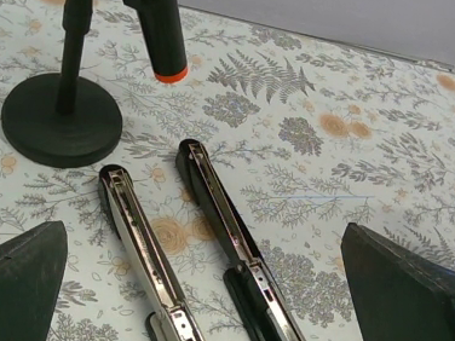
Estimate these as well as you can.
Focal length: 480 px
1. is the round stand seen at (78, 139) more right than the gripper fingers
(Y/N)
N
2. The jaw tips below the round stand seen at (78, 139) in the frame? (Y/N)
Y
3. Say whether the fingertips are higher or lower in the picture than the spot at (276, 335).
higher
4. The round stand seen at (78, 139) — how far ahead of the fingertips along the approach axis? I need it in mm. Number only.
230
